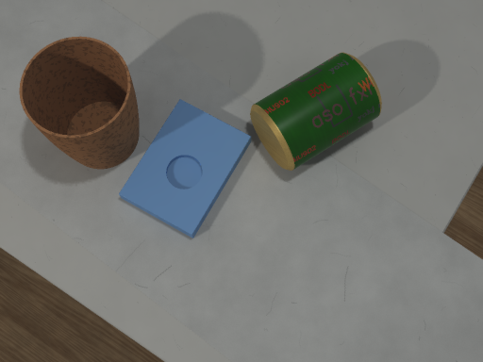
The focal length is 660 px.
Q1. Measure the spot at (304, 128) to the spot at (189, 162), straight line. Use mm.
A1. 126

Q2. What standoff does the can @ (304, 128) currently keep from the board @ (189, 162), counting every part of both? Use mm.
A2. 7

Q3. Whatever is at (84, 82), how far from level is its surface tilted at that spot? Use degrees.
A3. 84

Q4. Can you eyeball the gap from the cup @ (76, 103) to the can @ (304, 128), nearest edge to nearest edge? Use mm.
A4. 108

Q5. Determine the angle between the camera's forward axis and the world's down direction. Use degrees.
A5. 17

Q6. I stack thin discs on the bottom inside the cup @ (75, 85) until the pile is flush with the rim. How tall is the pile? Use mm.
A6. 113

